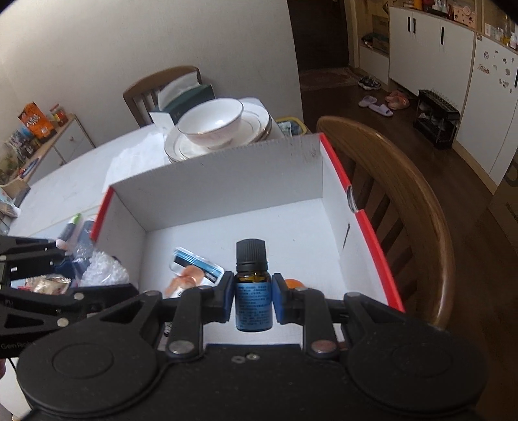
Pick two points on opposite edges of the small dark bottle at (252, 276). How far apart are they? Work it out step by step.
Physical span ≈ 5.7 cm
Edges: (251, 238), (254, 331)
Span in the image = √((254 − 251)² + (331 − 238)²) = 93 px
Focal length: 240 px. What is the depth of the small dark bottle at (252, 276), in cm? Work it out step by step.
Depth = focal length × physical span / span in the image = 240 × 5.7 / 93 = 14.7 cm
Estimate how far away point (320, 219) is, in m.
0.314
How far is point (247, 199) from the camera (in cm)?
32.6
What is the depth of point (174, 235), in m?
0.345
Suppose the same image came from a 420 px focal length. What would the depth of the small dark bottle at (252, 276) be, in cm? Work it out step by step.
Depth = focal length × physical span / span in the image = 420 × 5.7 / 93 = 25.7 cm
